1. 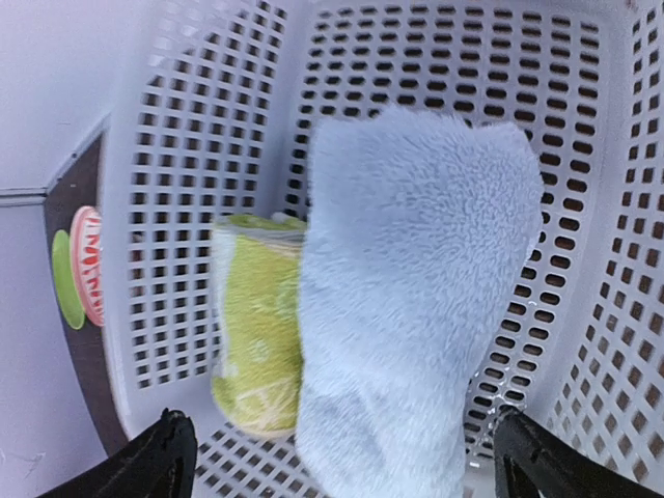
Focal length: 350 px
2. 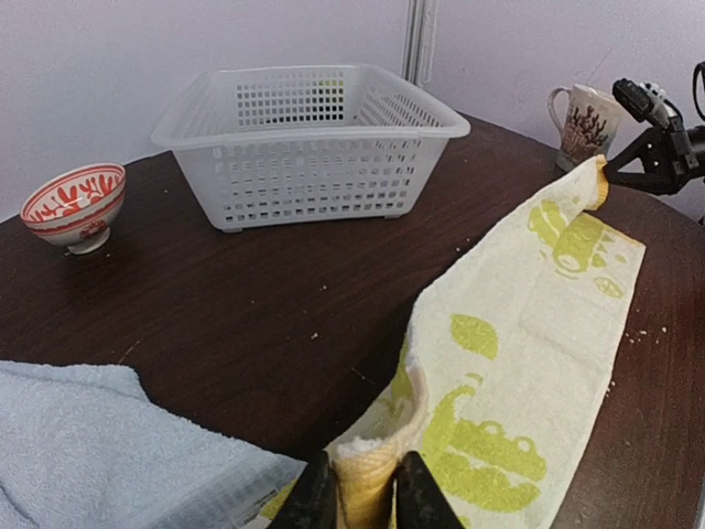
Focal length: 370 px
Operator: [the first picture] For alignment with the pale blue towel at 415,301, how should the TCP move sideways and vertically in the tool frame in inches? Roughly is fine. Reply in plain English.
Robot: 1 in right and 1 in up should do it.
